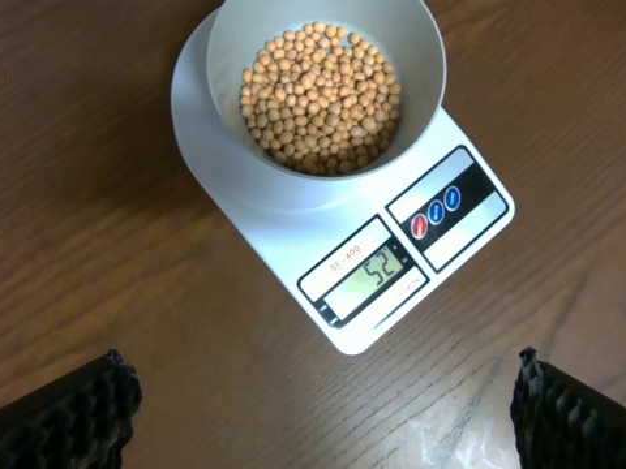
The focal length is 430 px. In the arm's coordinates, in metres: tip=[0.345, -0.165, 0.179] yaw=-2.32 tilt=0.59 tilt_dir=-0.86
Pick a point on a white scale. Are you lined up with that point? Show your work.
White scale: pixel (361, 240)
Going straight down, the gripper lands at: (308, 324)
Error right in the picture ~ 0.032 m
Error up in the picture ~ 0.053 m
Picture right, in the arm's axes = (cos(yaw), sin(yaw)) = (cos(-2.32), sin(-2.32)) = (-0.681, -0.732)
Picture up, in the arm's axes = (-sin(yaw), cos(yaw)) = (0.732, -0.681)
Move = error right * picture right + error up * picture up = 0.032 * (-0.681, -0.732) + 0.053 * (0.732, -0.681) = (0.017, -0.060) m
New position = tip + move = (0.345, -0.165) + (0.017, -0.060) = (0.362, -0.225) m
Length of the move = sqrt(0.017**2 + (-0.060)**2) = 0.062 m
Lined up (within 0.02 m)? 0.062 >= 0.02, so no
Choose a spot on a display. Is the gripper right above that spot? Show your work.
Display: pixel (382, 266)
Going straight down, the gripper lands at: (308, 324)
Error right in the picture ~ 0.046 m
Error up in the picture ~ 0.037 m
Picture right, in the arm's axes = (cos(yaw), sin(yaw)) = (cos(-2.32), sin(-2.32)) = (-0.681, -0.732)
Picture up, in the arm's axes = (-sin(yaw), cos(yaw)) = (0.732, -0.681)
Move = error right * picture right + error up * picture up = 0.046 * (-0.681, -0.732) + 0.037 * (0.732, -0.681) = (-0.004, -0.059) m
New position = tip + move = (0.345, -0.165) + (-0.004, -0.059) = (0.341, -0.224) m
Length of the move = sqrt((-0.004)**2 + (-0.059)**2) = 0.059 m
Lined up (within 0.02 m)? 0.059 >= 0.02, so no
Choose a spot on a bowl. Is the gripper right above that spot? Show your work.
Bowl: pixel (394, 24)
Going straight down, the gripper lands at: (308, 324)
Error right in the picture ~ 0.044 m
Error up in the picture ~ 0.170 m
Picture right, in the arm's axes = (cos(yaw), sin(yaw)) = (cos(-2.32), sin(-2.32)) = (-0.681, -0.732)
Picture up, in the arm's axes = (-sin(yaw), cos(yaw)) = (0.732, -0.681)
Move = error right * picture right + error up * picture up = 0.044 * (-0.681, -0.732) + 0.170 * (0.732, -0.681) = (0.094, -0.148) m
New position = tip + move = (0.345, -0.165) + (0.094, -0.148) = (0.439, -0.313) m
Length of the move = sqrt(0.094**2 + (-0.148)**2) = 0.175 m
Lined up (within 0.02 m)? 0.175 >= 0.02, so no
